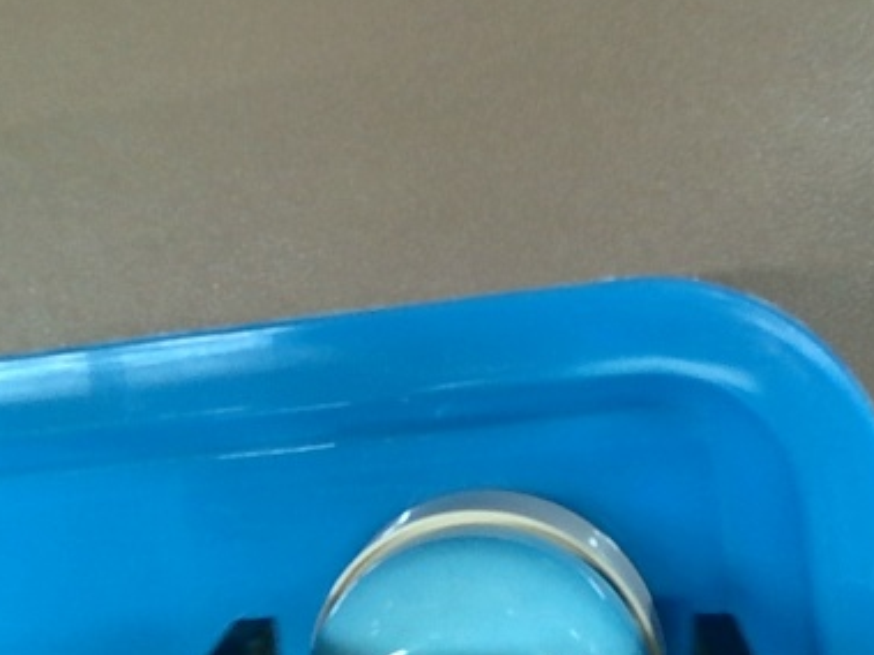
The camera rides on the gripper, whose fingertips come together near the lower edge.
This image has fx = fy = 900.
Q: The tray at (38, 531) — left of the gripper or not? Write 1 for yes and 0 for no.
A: 1
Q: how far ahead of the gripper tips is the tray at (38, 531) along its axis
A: 1.7 centimeters
